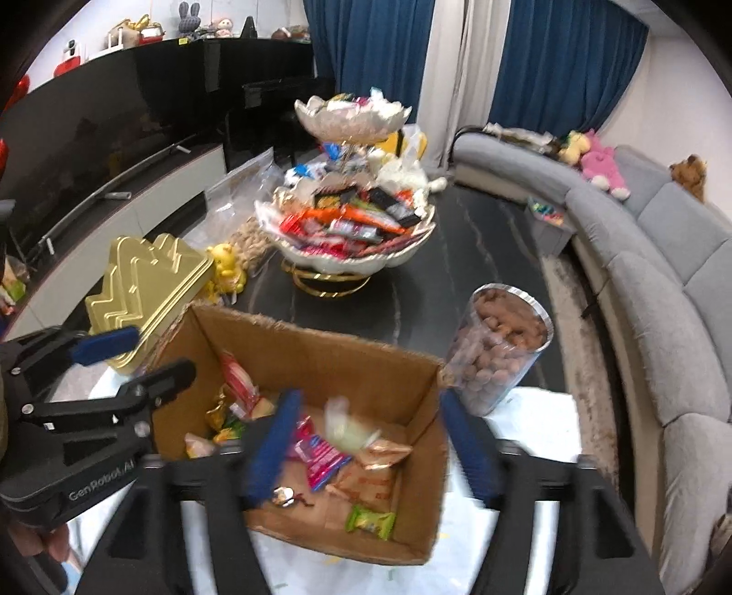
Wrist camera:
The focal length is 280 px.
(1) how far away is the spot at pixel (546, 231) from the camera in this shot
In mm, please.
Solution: 1266
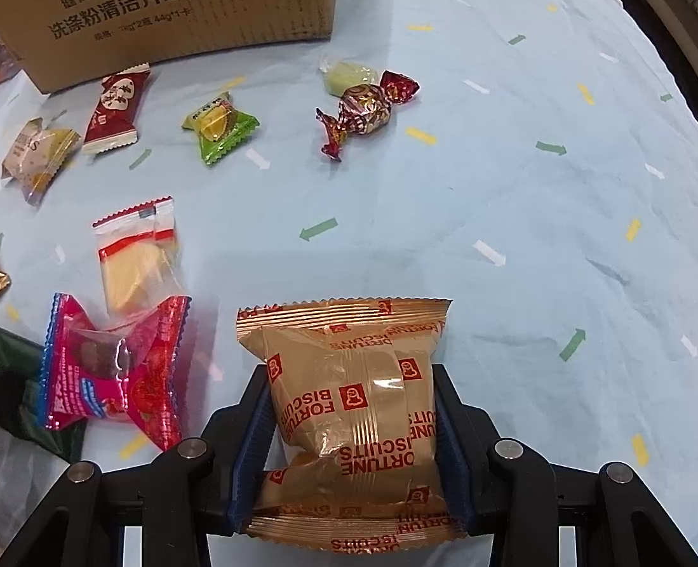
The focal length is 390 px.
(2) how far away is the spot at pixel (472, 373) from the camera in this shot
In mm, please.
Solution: 133
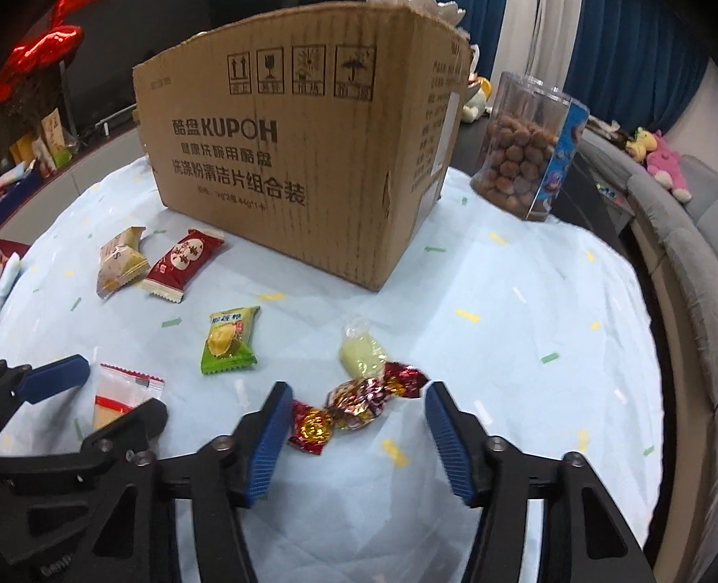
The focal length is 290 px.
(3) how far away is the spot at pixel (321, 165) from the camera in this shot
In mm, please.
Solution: 125
